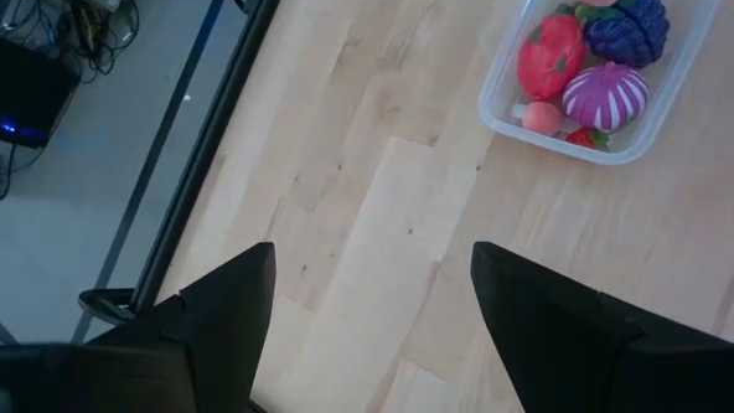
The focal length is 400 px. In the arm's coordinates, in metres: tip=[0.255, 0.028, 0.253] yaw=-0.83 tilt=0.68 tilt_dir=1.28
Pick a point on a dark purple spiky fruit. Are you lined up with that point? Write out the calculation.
Dark purple spiky fruit: at (627, 27)
Where the gripper would land if it went straight down: (468, 276)
Gap right in the image ~ 0.127 m
Gap up in the image ~ 0.173 m
Image right, in the arm's axes = (cos(yaw), sin(yaw)) = (cos(-0.83), sin(-0.83)) = (0.675, -0.738)
Image up, in the arm's axes = (-sin(yaw), cos(yaw)) = (0.738, 0.675)
Move = gap right * image right + gap up * image up = 0.127 * (0.675, -0.738) + 0.173 * (0.738, 0.675) = (0.213, 0.023) m
New position = tip + move = (0.255, 0.028) + (0.213, 0.023) = (0.468, 0.051) m
Distance to move = sqrt(0.213**2 + 0.023**2) = 0.214 m
Lined up (within 0.02 m)? 0.214 >= 0.02, so no
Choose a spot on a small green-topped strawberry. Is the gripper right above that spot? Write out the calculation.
Small green-topped strawberry: at (587, 138)
Where the gripper would land if it went straight down: (468, 276)
Gap right in the image ~ 0.098 m
Gap up in the image ~ 0.104 m
Image right, in the arm's axes = (cos(yaw), sin(yaw)) = (cos(-0.83), sin(-0.83)) = (0.675, -0.738)
Image up, in the arm's axes = (-sin(yaw), cos(yaw)) = (0.738, 0.675)
Move = gap right * image right + gap up * image up = 0.098 * (0.675, -0.738) + 0.104 * (0.738, 0.675) = (0.143, -0.002) m
New position = tip + move = (0.255, 0.028) + (0.143, -0.002) = (0.398, 0.026) m
Distance to move = sqrt(0.143**2 + (-0.002)**2) = 0.143 m
Lined up (within 0.02 m)? 0.143 >= 0.02, so no
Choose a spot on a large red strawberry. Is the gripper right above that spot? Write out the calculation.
Large red strawberry: at (553, 48)
Where the gripper would land if it went straight down: (468, 276)
Gap right in the image ~ 0.079 m
Gap up in the image ~ 0.171 m
Image right, in the arm's axes = (cos(yaw), sin(yaw)) = (cos(-0.83), sin(-0.83)) = (0.675, -0.738)
Image up, in the arm's axes = (-sin(yaw), cos(yaw)) = (0.738, 0.675)
Move = gap right * image right + gap up * image up = 0.079 * (0.675, -0.738) + 0.171 * (0.738, 0.675) = (0.180, 0.057) m
New position = tip + move = (0.255, 0.028) + (0.180, 0.057) = (0.435, 0.085) m
Distance to move = sqrt(0.180**2 + 0.057**2) = 0.189 m
Lined up (within 0.02 m)? 0.189 >= 0.02, so no
